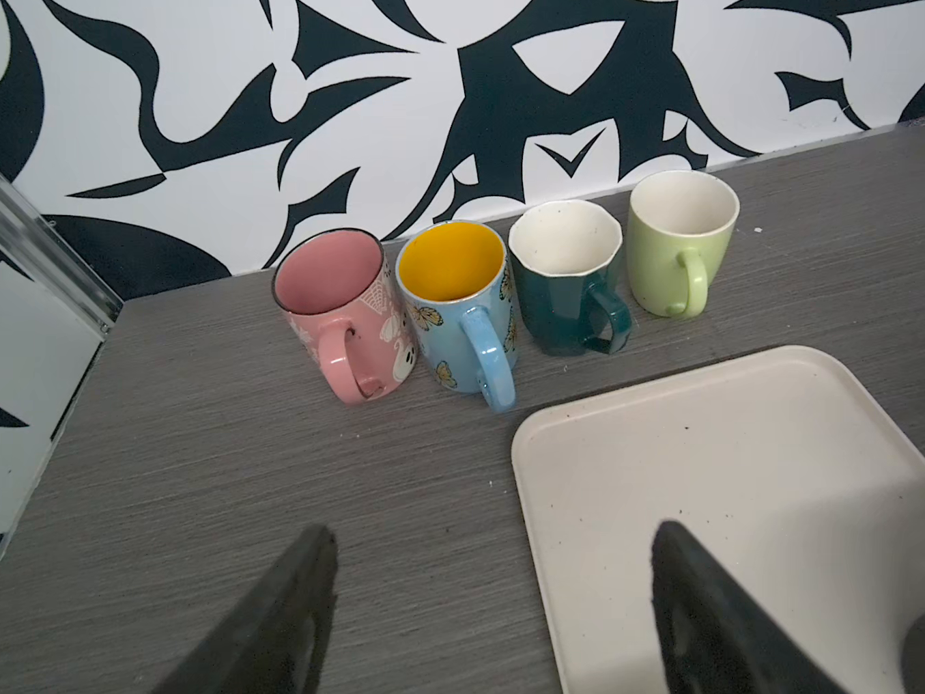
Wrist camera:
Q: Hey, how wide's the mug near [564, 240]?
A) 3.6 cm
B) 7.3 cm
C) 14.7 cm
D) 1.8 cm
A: B
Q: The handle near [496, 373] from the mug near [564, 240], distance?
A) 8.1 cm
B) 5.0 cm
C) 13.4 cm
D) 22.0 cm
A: C
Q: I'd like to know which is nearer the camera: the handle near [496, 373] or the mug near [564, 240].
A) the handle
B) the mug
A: A
